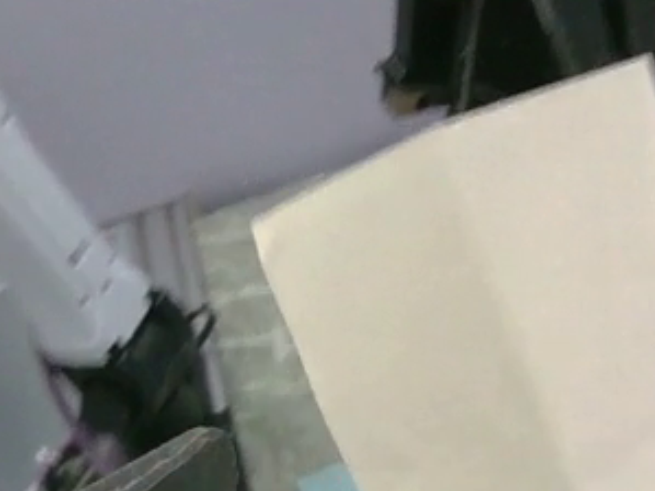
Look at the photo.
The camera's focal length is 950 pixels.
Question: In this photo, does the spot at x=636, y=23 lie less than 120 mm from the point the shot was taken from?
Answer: no

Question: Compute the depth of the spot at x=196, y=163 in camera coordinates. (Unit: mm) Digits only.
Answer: 949

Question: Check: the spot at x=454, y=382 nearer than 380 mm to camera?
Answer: yes

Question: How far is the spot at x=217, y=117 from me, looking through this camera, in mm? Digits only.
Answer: 926

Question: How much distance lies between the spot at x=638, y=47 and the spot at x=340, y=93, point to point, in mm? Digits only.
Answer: 696

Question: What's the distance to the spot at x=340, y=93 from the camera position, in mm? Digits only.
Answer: 938

